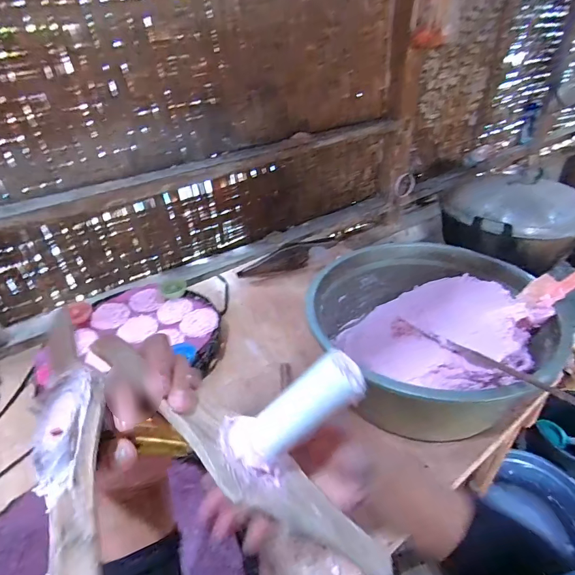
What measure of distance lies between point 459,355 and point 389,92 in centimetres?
94.5

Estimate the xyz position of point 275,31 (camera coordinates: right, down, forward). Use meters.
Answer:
(-0.029, -0.653, 0.950)

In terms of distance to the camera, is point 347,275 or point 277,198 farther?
point 277,198

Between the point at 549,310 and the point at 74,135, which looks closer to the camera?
the point at 549,310

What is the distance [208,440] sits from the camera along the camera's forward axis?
257mm

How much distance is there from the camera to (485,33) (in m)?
1.25

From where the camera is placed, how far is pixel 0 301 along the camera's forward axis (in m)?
0.89

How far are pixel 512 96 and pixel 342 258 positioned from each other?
1344mm

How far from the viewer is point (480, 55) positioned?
130.6 cm

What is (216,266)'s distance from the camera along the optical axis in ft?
3.50

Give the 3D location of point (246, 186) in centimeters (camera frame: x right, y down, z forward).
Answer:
(-12.1, -29.7, 109.0)

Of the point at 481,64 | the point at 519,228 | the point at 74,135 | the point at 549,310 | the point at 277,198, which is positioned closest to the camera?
the point at 549,310

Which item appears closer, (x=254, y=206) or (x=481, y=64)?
(x=254, y=206)

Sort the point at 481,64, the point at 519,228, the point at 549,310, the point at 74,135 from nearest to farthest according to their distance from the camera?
the point at 549,310
the point at 74,135
the point at 519,228
the point at 481,64

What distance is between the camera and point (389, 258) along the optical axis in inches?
30.73

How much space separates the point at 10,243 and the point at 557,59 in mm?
1978

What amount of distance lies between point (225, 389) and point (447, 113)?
1326mm

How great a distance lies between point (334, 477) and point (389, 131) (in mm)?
1166

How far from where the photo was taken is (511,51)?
4.557 feet

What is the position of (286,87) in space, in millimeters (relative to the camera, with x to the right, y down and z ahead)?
(0, -559, 1036)

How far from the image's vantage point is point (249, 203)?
1127 mm

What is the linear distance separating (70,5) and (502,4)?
1297mm

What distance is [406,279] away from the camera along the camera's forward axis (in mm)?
817
